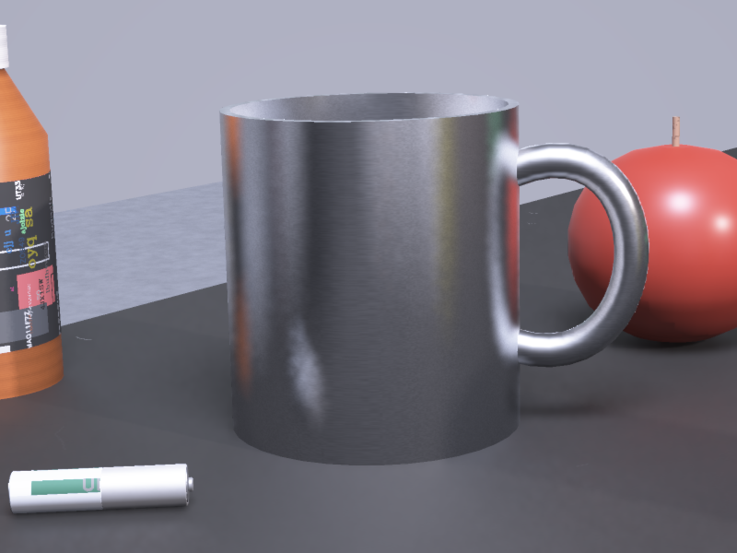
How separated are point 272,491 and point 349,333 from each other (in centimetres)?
4.7

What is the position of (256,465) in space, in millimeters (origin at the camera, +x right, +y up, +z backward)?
(-30, -52, -414)

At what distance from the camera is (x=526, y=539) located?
357mm

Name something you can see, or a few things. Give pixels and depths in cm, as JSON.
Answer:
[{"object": "battery", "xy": [99, 488], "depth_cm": 37.8}]

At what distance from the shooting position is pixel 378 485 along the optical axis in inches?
15.60

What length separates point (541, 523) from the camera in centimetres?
36.7

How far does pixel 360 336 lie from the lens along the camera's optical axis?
15.92 inches

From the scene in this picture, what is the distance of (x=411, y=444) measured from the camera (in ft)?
1.350

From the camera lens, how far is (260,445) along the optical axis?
1.399ft

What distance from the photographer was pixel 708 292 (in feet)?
1.643

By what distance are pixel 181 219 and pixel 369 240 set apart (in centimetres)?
546.0

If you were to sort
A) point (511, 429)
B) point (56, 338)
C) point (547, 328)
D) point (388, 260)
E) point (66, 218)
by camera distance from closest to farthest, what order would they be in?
point (388, 260) → point (511, 429) → point (56, 338) → point (547, 328) → point (66, 218)

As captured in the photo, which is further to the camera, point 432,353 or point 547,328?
point 547,328

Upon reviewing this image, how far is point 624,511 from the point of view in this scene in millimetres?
373

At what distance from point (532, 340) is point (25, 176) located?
168 mm

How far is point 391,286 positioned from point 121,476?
86 millimetres

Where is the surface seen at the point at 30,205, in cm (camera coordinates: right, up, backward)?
(-10.7, 2.2, -48.1)

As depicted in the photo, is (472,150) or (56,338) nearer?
(472,150)
